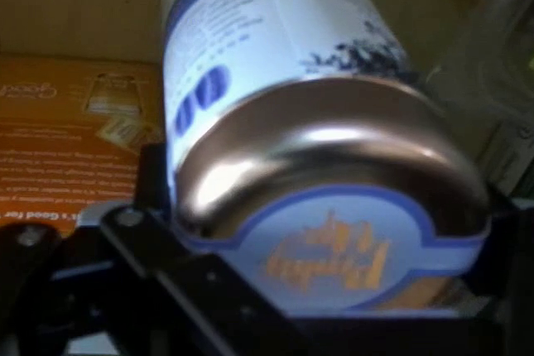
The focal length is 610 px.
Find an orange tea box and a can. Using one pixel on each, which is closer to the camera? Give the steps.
Orange tea box: at (69, 117), depth ≈ 22.0 cm
Can: at (329, 190), depth ≈ 11.5 cm
Compare the depths: 11.5 < 22.0
Answer: can
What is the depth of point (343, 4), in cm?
14.9
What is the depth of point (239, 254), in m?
0.12
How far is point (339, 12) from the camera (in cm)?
14.4
